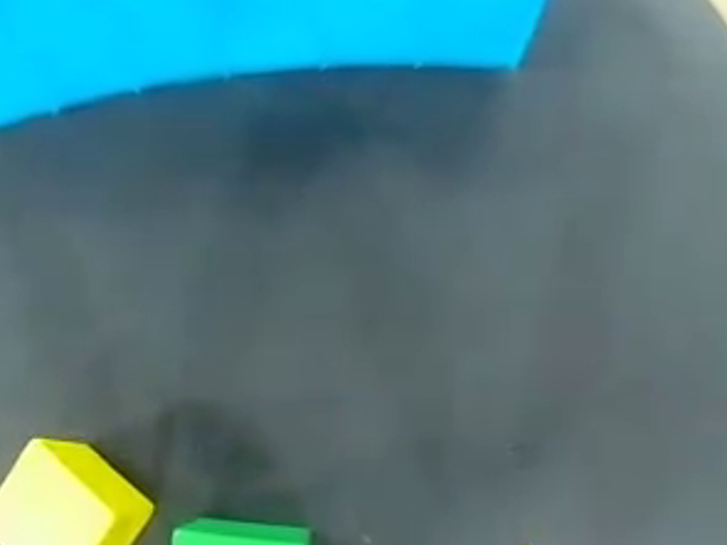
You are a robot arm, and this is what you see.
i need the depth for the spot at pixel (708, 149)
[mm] About 180 millimeters.
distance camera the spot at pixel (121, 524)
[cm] Estimated at 10.4 centimeters.
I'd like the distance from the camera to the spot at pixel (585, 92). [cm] About 18.5 centimeters from the camera.
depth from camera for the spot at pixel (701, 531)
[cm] The spot at pixel (701, 531) sits about 12.4 centimeters away.
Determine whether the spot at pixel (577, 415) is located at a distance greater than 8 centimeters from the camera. Yes.
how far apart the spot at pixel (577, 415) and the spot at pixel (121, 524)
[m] The distance is about 0.127 meters.
